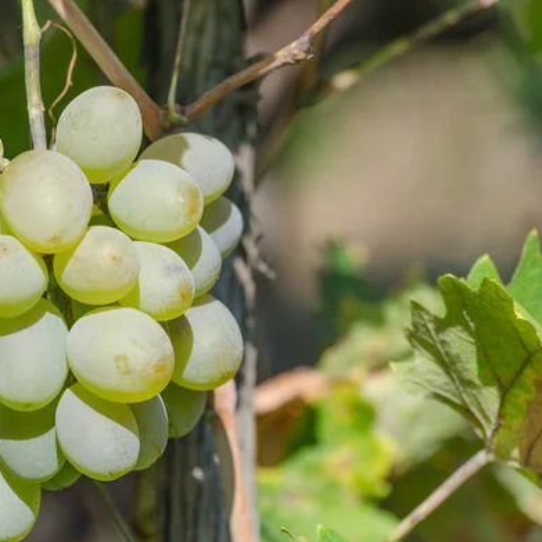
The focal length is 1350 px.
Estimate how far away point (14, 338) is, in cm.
32.9
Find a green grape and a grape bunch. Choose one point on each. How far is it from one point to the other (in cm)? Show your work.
Green grape: pixel (25, 356), depth ≈ 32.7 cm
Grape bunch: pixel (47, 311), depth ≈ 33.7 cm
Offset across the image ≈ 1.2 cm
Depth offset = 33.7 − 32.7 = 1.0 cm
Straight-line distance = √(offset across the image² + depth offset²) = √(1.2² + 1.0²) = 1.6 cm
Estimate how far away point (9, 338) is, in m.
0.33
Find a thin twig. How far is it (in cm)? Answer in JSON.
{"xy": [68, 72], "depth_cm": 39.1}
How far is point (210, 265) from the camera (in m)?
0.35
